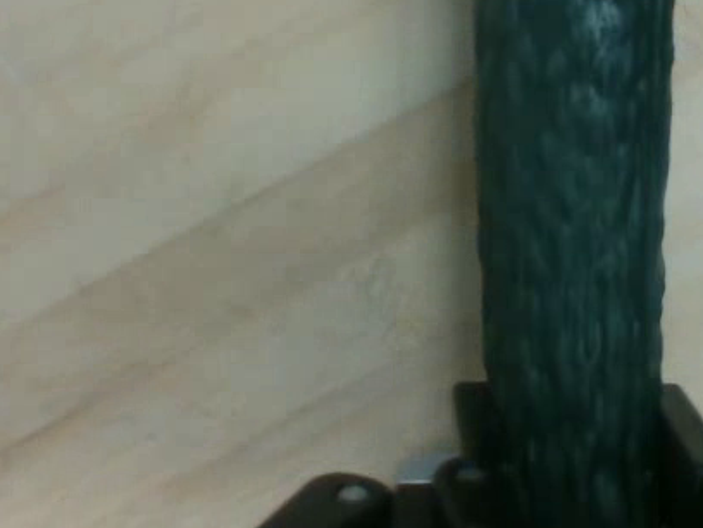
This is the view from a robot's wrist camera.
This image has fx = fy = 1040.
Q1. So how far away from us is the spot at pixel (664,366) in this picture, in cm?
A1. 23.4 centimetres

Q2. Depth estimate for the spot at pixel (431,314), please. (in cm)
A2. 23.6 centimetres

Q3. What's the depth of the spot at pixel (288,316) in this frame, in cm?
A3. 23.7 centimetres

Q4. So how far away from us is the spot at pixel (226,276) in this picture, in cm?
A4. 23.8 centimetres

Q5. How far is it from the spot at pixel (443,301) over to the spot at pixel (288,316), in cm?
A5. 3.5 centimetres

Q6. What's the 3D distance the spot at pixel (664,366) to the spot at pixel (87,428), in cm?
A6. 13.1 centimetres

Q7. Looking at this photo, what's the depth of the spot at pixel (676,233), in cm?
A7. 23.4 centimetres

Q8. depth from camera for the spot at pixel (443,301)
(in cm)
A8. 23.6 centimetres

